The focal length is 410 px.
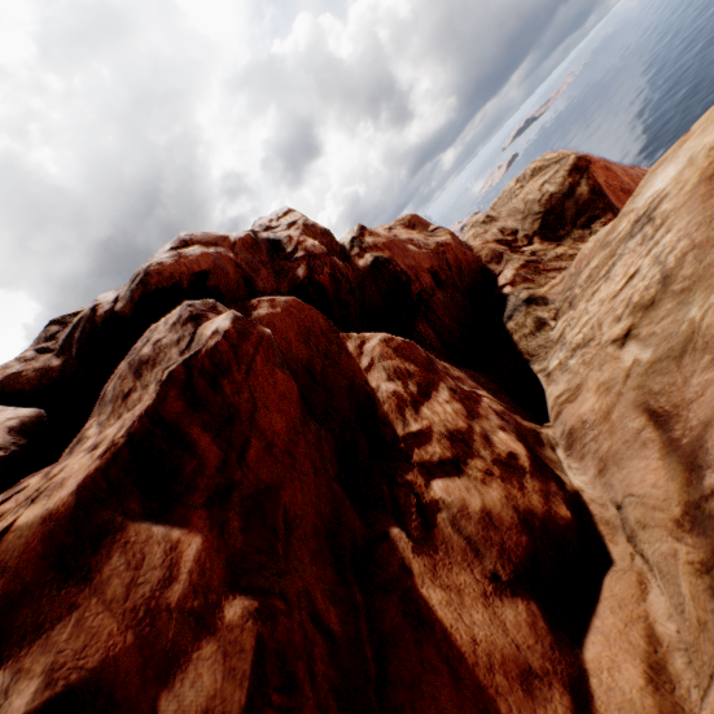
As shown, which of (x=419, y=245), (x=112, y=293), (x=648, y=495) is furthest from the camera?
(x=419, y=245)

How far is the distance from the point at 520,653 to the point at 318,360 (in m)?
7.24

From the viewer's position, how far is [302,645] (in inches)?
188

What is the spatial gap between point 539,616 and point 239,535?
14.6ft

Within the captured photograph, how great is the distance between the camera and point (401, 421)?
9.06 metres

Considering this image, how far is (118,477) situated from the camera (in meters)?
5.42

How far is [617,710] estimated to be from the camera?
500cm

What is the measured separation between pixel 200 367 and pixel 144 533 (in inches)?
113

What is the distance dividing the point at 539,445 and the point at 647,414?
2.62 metres

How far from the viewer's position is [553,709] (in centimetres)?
496

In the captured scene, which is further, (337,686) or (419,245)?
(419,245)

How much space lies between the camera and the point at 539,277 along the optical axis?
56.7 ft

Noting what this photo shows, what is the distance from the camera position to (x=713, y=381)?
627 cm

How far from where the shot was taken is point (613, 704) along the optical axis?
5.06 meters

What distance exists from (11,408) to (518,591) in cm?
1044

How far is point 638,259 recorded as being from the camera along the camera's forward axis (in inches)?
390

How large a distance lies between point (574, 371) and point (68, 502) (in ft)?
35.9

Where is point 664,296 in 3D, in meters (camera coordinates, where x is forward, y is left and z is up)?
(8.51, -6.26, 1.23)

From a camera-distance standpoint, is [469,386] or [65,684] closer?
[65,684]

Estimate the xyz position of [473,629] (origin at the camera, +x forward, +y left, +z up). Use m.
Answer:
(5.62, -1.61, -3.76)

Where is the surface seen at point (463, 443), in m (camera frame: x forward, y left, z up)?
(8.53, -2.20, -1.80)

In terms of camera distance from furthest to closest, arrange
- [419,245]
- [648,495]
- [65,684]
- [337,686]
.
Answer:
[419,245]
[648,495]
[337,686]
[65,684]

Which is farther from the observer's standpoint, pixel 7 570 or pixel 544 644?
pixel 544 644
